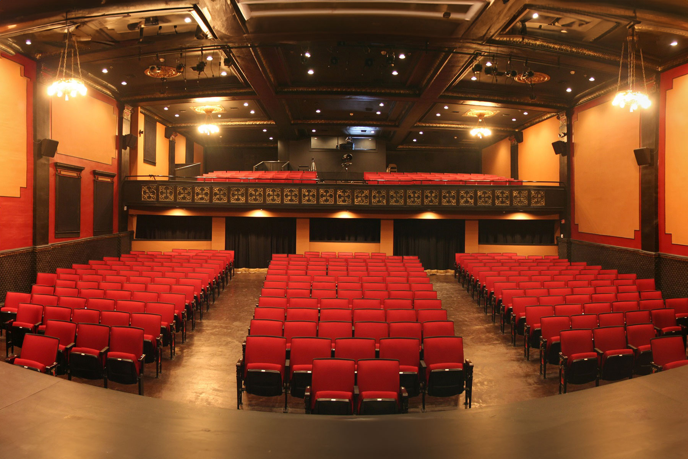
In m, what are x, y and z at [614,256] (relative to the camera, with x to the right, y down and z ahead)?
(7.75, 0.78, 10.75)

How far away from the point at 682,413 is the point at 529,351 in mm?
5259

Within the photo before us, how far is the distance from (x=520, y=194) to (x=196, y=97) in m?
11.6

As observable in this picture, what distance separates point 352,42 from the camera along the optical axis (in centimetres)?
890

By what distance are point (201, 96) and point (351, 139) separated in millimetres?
8133

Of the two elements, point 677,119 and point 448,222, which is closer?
point 677,119

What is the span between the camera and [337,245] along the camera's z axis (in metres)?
14.4

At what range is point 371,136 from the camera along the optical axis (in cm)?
1866

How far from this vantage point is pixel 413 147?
67.7 feet

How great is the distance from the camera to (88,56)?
938 centimetres

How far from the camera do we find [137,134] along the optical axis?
1358 cm

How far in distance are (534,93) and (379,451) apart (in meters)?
13.7

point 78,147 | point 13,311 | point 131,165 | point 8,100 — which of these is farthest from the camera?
point 131,165

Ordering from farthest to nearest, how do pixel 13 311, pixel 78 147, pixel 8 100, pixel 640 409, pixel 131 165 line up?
pixel 131 165, pixel 78 147, pixel 8 100, pixel 13 311, pixel 640 409

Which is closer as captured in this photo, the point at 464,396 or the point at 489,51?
the point at 464,396

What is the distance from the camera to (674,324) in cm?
586

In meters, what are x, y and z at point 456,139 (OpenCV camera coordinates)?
(5.80, -4.60, 19.23)

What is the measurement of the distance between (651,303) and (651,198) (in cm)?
441

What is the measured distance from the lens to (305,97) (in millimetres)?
12352

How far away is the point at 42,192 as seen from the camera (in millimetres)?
9430

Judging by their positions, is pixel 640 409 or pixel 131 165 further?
pixel 131 165

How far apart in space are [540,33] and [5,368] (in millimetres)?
10534

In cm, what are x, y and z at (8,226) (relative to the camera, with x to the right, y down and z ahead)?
(-762, -7, 851)
